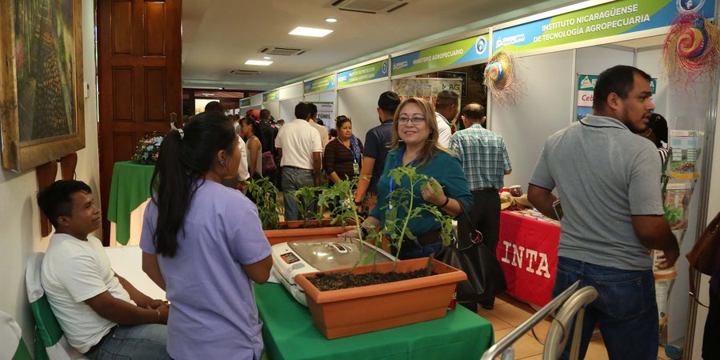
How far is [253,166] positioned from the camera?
20.4 feet

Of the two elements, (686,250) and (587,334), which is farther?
(686,250)

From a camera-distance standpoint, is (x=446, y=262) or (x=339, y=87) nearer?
(x=446, y=262)

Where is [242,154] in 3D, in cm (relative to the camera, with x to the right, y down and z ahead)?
(-111, -24, 476)

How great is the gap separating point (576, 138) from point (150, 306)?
5.93 ft

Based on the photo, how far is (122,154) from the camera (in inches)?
193

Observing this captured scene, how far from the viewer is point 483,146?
371 cm

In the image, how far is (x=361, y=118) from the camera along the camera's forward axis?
887 centimetres

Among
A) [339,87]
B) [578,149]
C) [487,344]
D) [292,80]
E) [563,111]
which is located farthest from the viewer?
[292,80]

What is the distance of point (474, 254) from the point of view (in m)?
2.18

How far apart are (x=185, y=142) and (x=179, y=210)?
18cm

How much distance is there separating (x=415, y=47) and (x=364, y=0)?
0.84m

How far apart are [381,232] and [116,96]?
4.18 meters

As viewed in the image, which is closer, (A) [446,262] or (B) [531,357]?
(A) [446,262]

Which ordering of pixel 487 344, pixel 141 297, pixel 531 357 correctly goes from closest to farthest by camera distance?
1. pixel 487 344
2. pixel 141 297
3. pixel 531 357

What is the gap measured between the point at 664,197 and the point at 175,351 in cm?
280

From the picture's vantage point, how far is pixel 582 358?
185cm

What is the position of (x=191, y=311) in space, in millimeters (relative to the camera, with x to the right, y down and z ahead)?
(-444, 347, 1318)

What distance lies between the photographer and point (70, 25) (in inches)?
98.0

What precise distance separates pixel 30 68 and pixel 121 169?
2198mm

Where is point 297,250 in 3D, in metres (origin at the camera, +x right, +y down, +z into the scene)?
(-0.22, 0.24, 1.75)

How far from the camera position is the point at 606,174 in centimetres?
169

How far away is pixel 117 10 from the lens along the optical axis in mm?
4844
